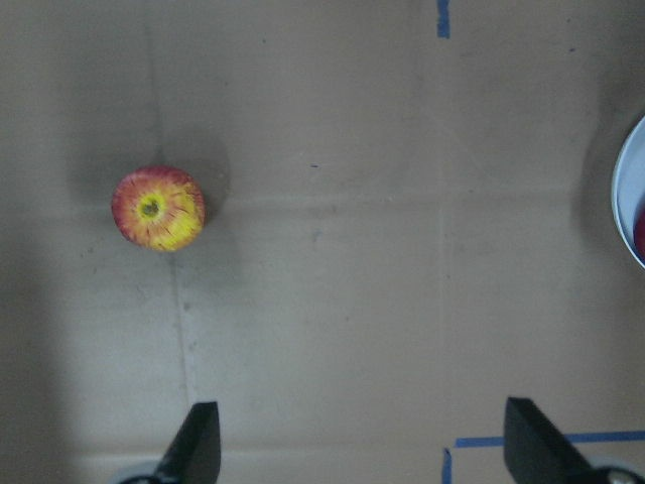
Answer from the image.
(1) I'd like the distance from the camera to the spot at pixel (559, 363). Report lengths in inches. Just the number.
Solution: 17.3
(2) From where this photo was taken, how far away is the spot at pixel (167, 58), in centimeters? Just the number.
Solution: 39.7
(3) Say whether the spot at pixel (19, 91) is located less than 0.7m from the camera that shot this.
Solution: Yes.
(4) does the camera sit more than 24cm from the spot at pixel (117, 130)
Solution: Yes.
